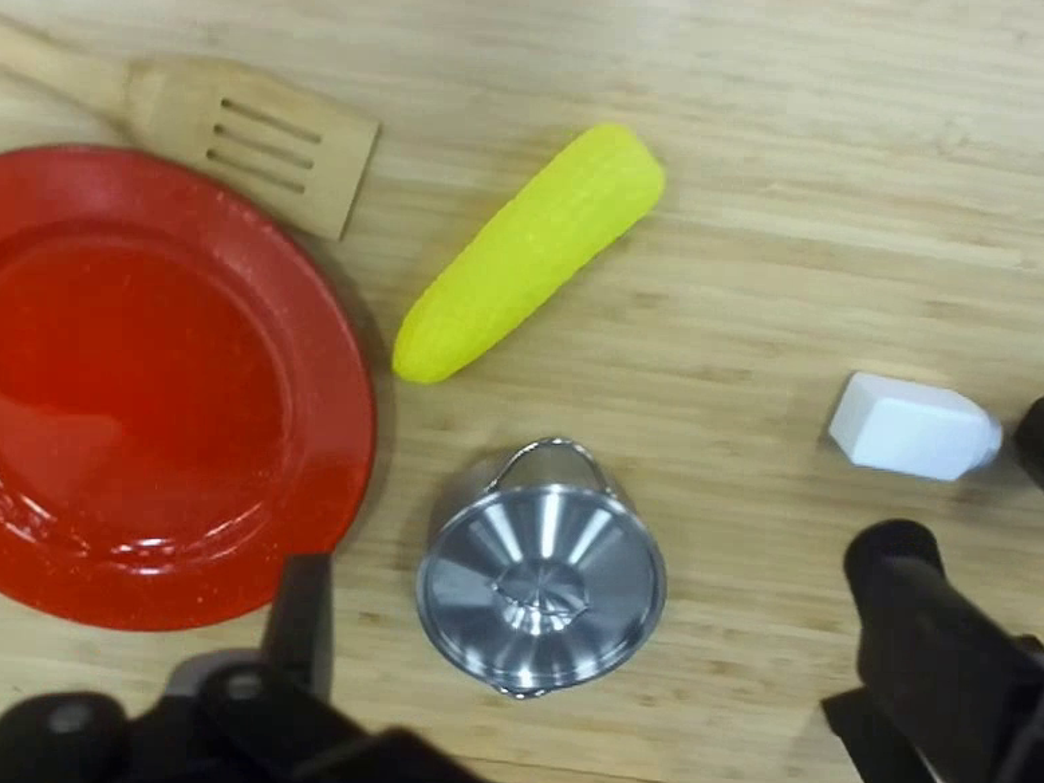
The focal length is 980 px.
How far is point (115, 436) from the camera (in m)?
0.507
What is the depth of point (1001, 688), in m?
0.126
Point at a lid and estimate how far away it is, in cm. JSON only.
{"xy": [542, 589], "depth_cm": 47.6}
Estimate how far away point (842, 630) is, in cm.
56.1
